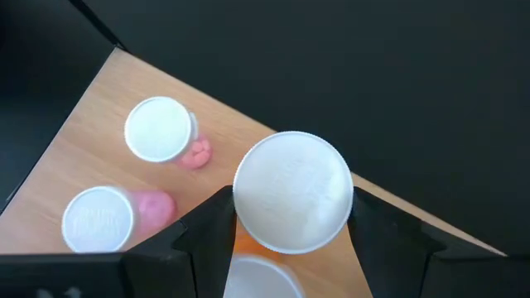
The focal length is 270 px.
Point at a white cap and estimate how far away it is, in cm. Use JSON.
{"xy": [98, 216], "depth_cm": 10.1}
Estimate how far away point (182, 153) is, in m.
0.110
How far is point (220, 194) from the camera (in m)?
0.096
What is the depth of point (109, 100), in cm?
17.0
